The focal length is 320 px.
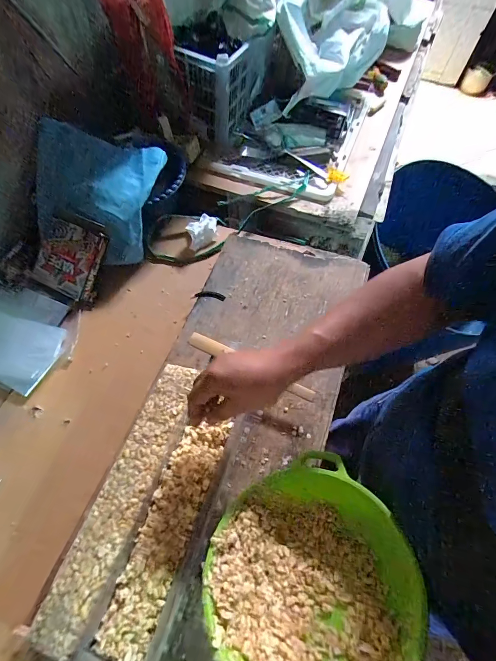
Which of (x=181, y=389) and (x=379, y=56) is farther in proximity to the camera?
(x=379, y=56)

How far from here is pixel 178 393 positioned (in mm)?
492

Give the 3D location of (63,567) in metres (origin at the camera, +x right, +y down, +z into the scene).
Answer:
(-0.230, 0.296, 0.386)

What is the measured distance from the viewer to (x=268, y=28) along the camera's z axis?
0.669 metres

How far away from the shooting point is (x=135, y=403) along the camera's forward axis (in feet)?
1.862

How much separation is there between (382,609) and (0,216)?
863 mm

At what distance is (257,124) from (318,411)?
73.8cm

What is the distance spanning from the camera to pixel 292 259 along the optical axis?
66.3 cm

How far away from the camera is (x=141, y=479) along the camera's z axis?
433mm

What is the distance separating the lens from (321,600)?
345mm

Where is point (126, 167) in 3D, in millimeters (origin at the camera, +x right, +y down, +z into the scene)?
(-245, -328, 650)

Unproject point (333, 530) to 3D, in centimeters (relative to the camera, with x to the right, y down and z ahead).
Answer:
(10.7, 25.2, 39.1)

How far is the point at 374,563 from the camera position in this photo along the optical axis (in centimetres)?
35.3

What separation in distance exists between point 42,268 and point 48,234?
2.71 inches

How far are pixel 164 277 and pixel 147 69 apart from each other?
429 millimetres

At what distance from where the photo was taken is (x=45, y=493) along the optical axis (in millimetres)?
484

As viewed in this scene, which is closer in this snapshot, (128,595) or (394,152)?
(128,595)

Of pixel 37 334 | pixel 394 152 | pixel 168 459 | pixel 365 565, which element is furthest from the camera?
pixel 394 152

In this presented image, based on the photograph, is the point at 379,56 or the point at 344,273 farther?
the point at 379,56

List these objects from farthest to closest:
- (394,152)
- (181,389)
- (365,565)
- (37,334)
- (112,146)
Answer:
(394,152)
(112,146)
(37,334)
(181,389)
(365,565)

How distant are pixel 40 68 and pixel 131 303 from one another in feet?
1.469

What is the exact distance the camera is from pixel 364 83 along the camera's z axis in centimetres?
95.0

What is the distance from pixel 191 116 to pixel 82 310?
0.517 meters
